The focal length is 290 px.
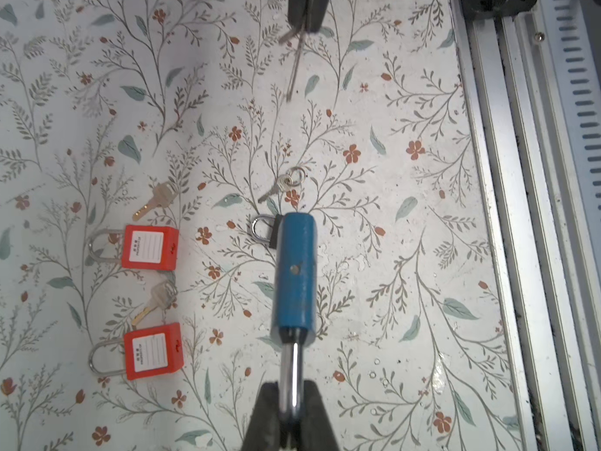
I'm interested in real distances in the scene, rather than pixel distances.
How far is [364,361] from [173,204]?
0.235 metres

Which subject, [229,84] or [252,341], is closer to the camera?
[252,341]

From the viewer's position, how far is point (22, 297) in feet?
0.924

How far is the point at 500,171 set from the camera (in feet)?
0.978

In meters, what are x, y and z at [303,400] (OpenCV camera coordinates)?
(0.000, 0.044, 0.078)

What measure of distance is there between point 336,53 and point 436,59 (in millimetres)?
106

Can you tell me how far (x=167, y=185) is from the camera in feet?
0.977

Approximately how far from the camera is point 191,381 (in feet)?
0.881

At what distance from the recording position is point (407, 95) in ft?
1.022

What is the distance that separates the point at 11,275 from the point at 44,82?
20.2 centimetres

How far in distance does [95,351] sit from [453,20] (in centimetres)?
48.7

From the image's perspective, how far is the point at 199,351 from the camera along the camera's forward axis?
0.273 m

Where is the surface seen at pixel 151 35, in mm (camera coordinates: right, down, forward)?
(-170, -201, 326)

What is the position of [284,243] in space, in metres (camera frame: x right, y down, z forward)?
(-0.006, 0.005, 0.090)

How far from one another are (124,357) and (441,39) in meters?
0.445

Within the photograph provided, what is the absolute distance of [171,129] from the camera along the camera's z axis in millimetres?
308

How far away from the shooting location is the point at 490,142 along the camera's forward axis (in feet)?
1.004

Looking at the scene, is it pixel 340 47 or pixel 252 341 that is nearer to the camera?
pixel 252 341

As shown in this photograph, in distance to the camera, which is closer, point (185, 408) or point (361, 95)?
point (185, 408)

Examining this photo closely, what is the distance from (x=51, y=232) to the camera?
292 mm

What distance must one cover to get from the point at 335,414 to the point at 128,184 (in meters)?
0.295
